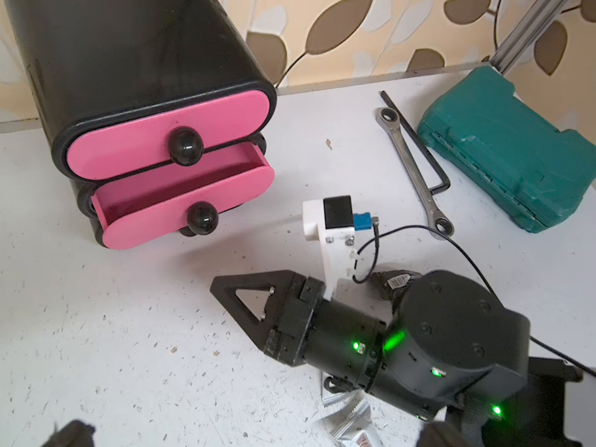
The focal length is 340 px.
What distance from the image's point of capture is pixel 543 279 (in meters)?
0.515

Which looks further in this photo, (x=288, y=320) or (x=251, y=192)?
(x=251, y=192)

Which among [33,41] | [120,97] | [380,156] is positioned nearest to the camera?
[120,97]

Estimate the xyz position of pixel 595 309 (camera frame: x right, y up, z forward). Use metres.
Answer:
(0.405, -0.114, 0.512)

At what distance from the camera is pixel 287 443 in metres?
0.331

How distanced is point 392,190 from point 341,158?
8.6 centimetres

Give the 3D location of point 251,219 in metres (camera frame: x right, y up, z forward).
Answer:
(-0.062, 0.004, 0.440)

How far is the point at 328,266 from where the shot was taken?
302 mm

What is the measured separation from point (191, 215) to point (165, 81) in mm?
121

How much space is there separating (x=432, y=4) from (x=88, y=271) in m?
0.639

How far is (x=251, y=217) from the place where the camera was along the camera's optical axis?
1.449 feet

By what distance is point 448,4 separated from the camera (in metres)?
0.616

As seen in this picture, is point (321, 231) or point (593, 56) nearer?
point (321, 231)

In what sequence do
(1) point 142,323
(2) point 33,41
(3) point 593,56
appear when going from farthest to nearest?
(3) point 593,56 → (1) point 142,323 → (2) point 33,41

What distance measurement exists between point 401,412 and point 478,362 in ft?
0.726

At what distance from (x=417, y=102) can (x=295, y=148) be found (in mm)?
261

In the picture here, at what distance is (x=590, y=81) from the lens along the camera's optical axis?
0.686 metres

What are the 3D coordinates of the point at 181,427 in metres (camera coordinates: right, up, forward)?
(-0.115, -0.187, 0.310)

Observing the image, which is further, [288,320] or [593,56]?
[593,56]

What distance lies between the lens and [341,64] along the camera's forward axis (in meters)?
0.620

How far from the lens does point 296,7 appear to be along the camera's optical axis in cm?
50.2

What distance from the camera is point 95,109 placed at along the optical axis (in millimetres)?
247

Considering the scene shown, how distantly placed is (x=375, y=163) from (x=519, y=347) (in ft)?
1.218
